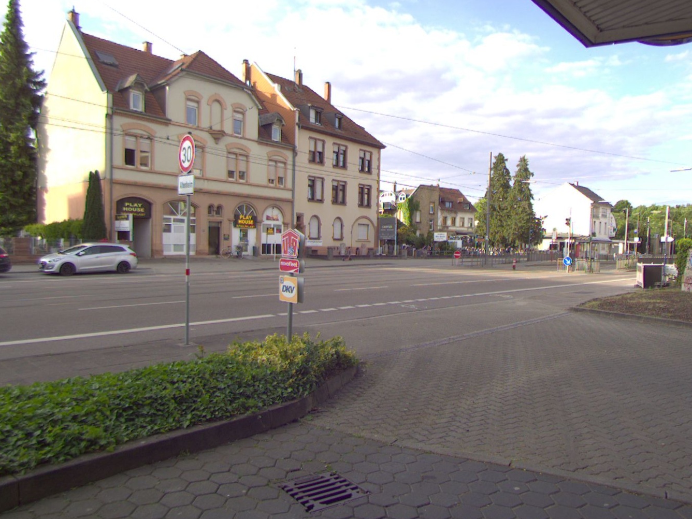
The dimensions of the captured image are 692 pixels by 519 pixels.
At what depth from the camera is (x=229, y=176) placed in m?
40.2

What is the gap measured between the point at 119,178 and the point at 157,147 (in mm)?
3544

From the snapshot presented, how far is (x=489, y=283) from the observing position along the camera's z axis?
22222 millimetres

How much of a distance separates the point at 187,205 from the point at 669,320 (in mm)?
33279

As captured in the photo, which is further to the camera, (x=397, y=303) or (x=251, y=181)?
(x=251, y=181)

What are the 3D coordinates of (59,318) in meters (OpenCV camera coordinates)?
(-5.94, 1.19, 10.71)

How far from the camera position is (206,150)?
38.4m

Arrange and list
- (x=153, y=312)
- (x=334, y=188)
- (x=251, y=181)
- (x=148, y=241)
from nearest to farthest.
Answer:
(x=153, y=312) → (x=148, y=241) → (x=251, y=181) → (x=334, y=188)

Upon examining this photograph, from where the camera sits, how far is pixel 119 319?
427 inches

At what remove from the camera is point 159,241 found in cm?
3584

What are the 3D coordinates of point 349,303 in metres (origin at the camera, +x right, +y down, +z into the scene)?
(0.10, 1.22, 14.57)

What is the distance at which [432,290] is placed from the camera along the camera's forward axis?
60.2 feet

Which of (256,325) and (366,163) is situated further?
(366,163)

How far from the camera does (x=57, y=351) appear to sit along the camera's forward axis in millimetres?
7507

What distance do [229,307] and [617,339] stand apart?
341 inches

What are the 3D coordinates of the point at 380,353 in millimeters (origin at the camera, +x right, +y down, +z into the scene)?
(560, 1436, 8075)

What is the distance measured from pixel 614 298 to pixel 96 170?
1217 inches

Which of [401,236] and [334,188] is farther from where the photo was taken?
[401,236]

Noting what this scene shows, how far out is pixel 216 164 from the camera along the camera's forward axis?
39.0 m

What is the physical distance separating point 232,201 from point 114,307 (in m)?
28.8

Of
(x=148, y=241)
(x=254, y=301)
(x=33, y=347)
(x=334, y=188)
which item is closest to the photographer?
(x=33, y=347)

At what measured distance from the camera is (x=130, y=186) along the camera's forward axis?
112 feet

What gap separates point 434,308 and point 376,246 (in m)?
39.7
